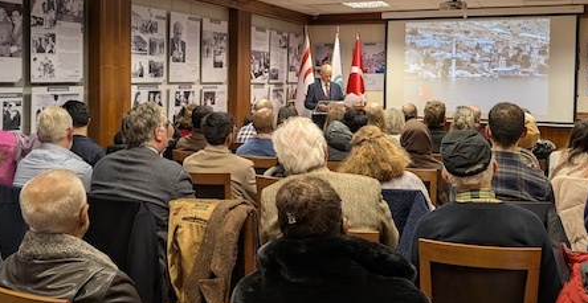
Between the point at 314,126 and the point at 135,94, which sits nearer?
the point at 314,126

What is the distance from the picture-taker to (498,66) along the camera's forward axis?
37.7ft

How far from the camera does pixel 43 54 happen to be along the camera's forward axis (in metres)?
6.36

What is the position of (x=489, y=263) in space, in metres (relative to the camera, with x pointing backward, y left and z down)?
(-2.24, -0.65, 0.38)

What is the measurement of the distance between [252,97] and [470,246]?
860 cm

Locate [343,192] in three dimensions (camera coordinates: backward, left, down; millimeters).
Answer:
(-2966, -221, 183)

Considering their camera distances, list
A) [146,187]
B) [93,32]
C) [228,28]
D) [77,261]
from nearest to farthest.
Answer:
[77,261] < [146,187] < [93,32] < [228,28]

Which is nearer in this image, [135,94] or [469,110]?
[469,110]

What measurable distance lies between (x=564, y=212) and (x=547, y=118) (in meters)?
7.96

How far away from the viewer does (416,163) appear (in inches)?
188

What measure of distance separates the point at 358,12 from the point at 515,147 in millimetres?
8865

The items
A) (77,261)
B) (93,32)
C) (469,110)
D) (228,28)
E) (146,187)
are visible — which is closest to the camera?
(77,261)

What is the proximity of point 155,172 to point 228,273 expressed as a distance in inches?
28.1

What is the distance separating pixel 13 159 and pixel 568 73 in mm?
9658

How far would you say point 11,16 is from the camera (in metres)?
5.96

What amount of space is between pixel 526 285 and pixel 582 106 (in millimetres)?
9947

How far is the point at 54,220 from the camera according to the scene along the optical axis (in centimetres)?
191

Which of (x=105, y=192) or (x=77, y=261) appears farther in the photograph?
(x=105, y=192)

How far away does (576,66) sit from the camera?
11.0 m

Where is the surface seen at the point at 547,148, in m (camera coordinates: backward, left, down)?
(-6.35, -2.40, -0.03)

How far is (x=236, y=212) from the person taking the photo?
2.82m

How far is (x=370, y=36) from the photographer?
12397 millimetres

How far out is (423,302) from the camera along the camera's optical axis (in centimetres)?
163
